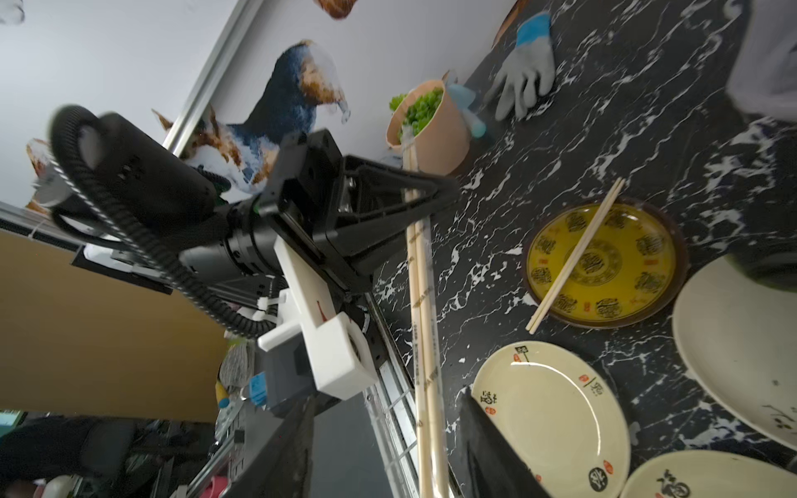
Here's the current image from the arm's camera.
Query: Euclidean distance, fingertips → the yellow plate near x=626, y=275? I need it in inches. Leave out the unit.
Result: 12.8
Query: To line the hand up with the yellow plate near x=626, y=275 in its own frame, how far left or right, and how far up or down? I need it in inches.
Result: 9.8 to the right / 2.6 down
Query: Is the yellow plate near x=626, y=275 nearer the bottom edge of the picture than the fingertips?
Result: no
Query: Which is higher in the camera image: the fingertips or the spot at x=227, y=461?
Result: the fingertips
